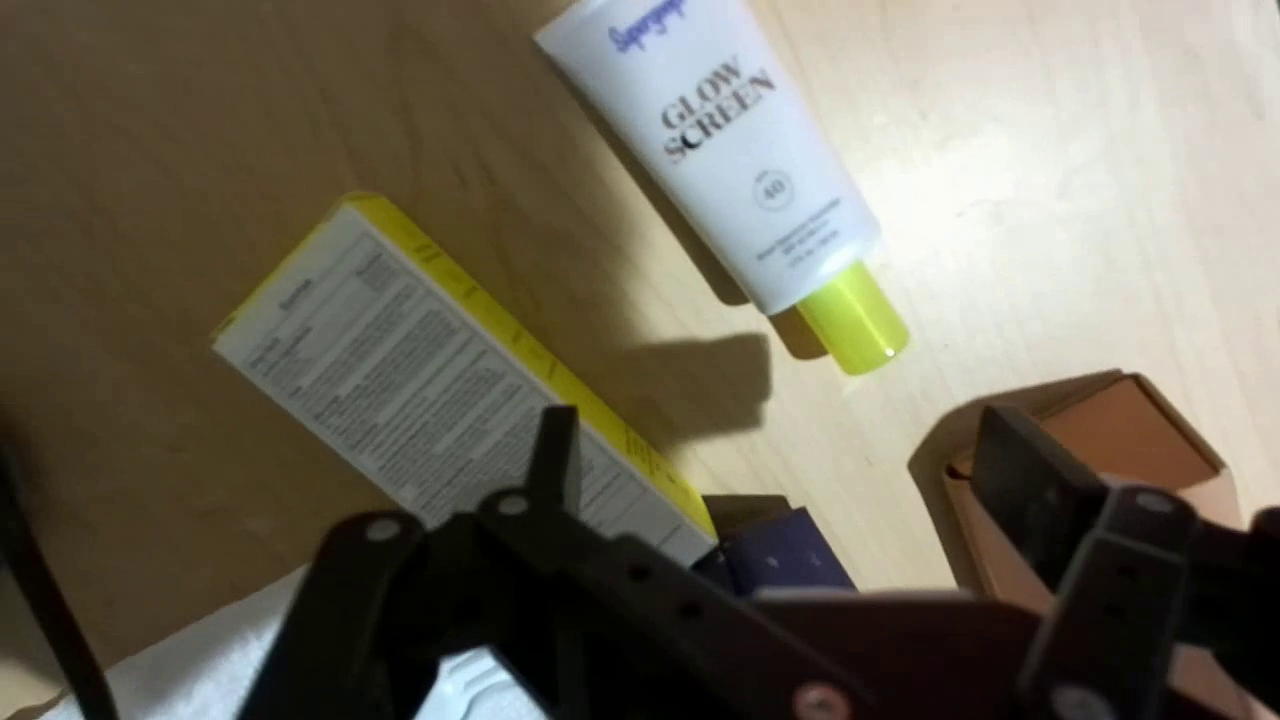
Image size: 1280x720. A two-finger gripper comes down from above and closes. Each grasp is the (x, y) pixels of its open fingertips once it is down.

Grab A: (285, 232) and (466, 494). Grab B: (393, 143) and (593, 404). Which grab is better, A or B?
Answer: A

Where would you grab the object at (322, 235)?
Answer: [[280, 252], [543, 445]]

